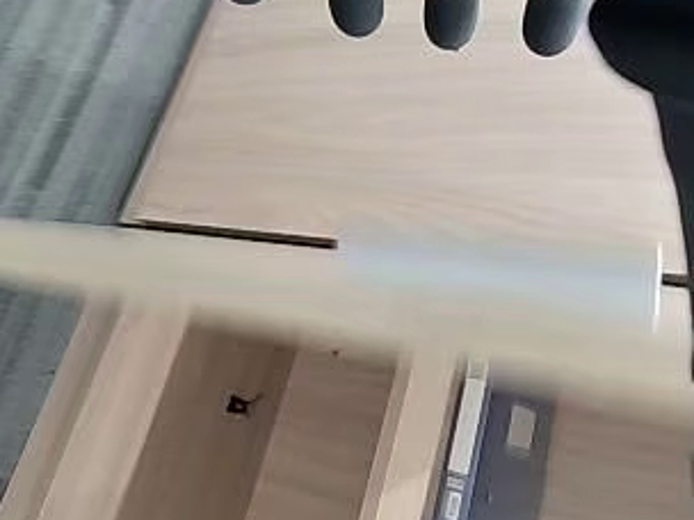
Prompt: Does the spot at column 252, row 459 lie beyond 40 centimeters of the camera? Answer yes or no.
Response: yes

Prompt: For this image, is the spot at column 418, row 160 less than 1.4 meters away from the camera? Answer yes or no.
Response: yes

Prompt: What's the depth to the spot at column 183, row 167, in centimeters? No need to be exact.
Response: ~79 centimeters

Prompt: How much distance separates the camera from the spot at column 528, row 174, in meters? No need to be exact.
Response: ~0.57 meters

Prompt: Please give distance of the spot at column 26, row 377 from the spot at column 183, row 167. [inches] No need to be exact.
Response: ~11 inches

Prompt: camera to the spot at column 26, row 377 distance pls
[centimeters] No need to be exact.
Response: ~77 centimeters

